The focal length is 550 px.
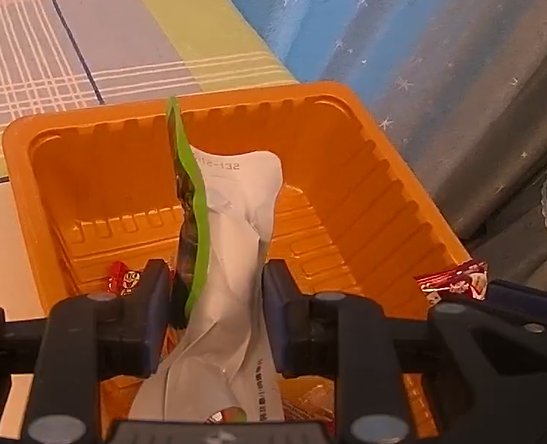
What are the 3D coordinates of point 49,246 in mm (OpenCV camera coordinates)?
(-93, 12, 219)

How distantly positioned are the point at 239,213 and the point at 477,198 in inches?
51.77

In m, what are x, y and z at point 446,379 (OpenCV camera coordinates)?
(0.029, 0.027, 0.087)

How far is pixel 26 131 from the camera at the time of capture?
0.25 meters

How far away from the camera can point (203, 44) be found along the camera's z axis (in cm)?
42.7

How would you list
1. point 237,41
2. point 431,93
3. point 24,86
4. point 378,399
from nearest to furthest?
point 378,399 → point 24,86 → point 237,41 → point 431,93

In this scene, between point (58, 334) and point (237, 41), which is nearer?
point (58, 334)

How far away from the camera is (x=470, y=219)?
1406 mm

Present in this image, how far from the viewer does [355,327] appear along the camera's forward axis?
97 mm

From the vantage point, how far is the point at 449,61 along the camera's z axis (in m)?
1.01

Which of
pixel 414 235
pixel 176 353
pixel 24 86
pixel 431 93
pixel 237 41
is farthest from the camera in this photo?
pixel 431 93

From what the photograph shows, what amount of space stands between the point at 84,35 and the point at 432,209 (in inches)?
11.13

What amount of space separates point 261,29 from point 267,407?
0.78 m

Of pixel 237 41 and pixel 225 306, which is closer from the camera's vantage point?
pixel 225 306

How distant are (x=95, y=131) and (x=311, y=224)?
0.505ft

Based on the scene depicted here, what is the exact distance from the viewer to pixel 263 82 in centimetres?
42.5

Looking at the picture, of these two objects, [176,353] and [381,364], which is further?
[176,353]

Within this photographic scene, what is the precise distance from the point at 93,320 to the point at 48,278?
5.17 inches

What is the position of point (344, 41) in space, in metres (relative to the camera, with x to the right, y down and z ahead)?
(0.134, -0.328, 0.974)

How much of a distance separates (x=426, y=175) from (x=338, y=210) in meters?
0.89

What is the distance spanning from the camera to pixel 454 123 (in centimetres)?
107.8

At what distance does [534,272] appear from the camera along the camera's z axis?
1149 millimetres

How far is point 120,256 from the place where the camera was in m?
0.30
